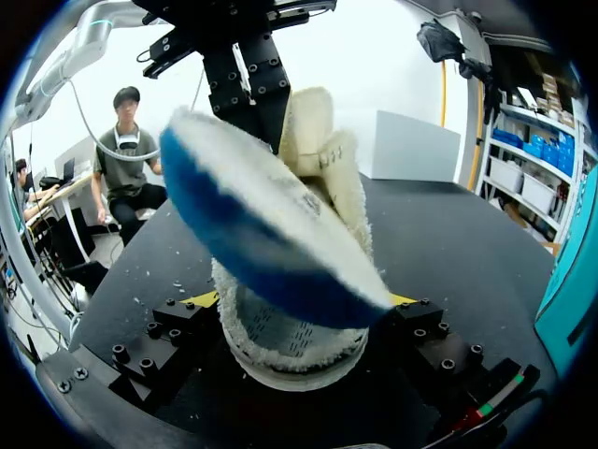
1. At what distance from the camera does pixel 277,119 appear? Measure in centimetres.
9.5
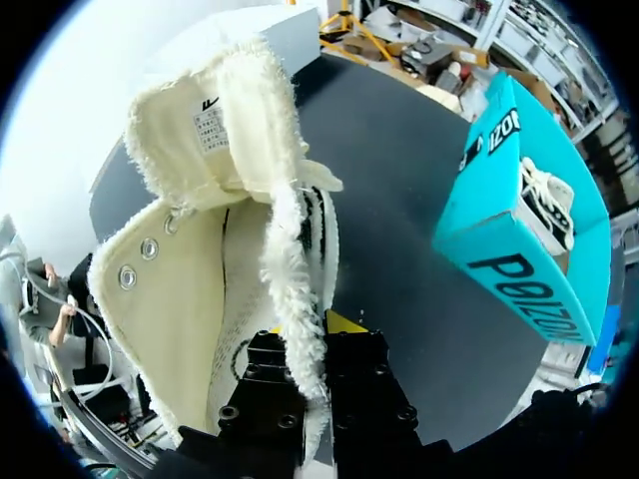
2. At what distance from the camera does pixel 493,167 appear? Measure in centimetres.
15.5
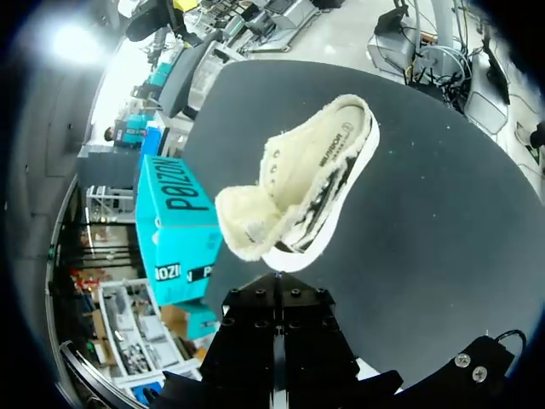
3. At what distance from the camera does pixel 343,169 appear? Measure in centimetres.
16.3
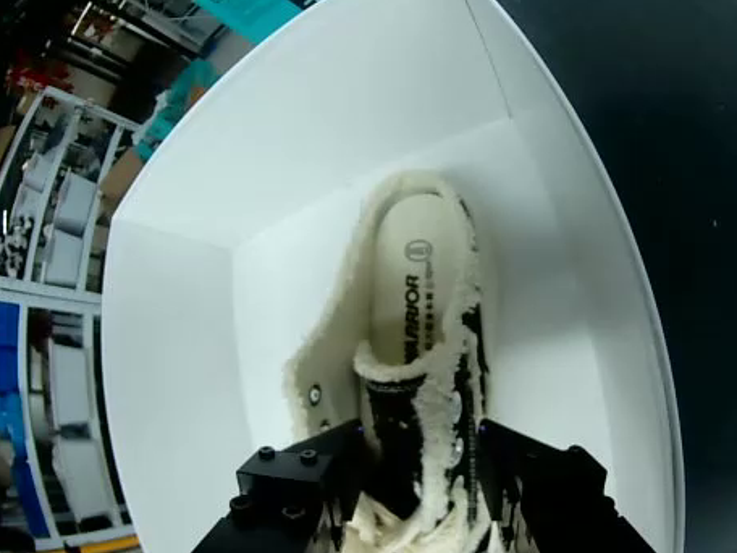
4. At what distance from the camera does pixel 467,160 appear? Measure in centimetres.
21.9
